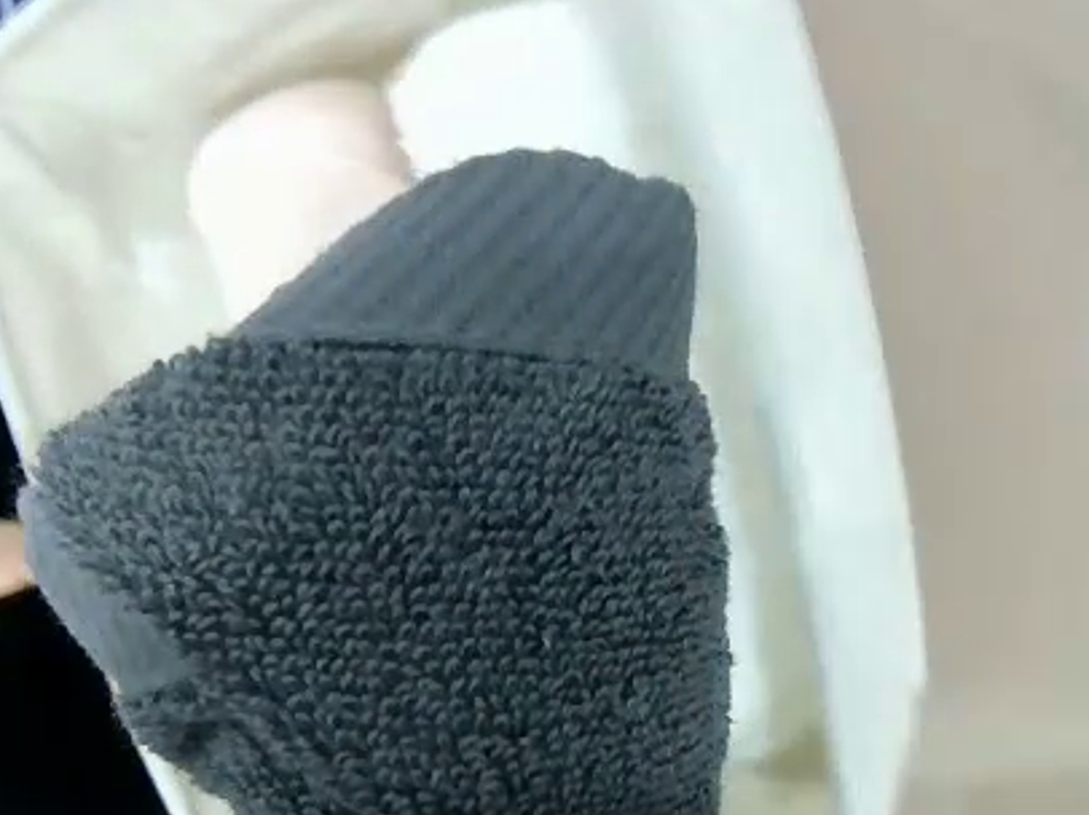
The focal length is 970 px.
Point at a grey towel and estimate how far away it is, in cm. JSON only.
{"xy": [417, 671], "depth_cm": 9.0}
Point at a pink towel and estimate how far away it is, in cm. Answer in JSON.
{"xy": [296, 148], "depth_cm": 26.2}
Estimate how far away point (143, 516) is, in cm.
8.8
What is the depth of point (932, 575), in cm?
27.8
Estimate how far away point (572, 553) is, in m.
0.092
